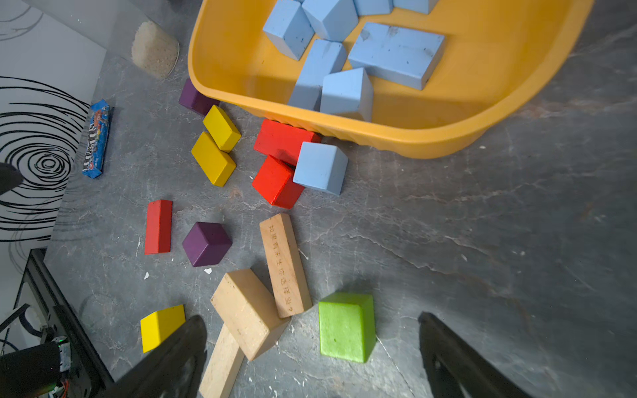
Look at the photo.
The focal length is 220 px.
Camera-relative depth: does the red block at <160, 208> move closer or farther to get to the green block at <346, 310>?
=> closer
in this photo, which way does the red block at <160, 208> have to slide to end up at the green block at <346, 310>: right or left?
=> right
For the red block at <160, 208> to end up at the yellow bin at <509, 39>, does it shift right or left?
=> right
If a person carried the yellow bin at <509, 39> to the red block at <160, 208>, would they be moving it farther from the camera or closer to the camera?
=> farther
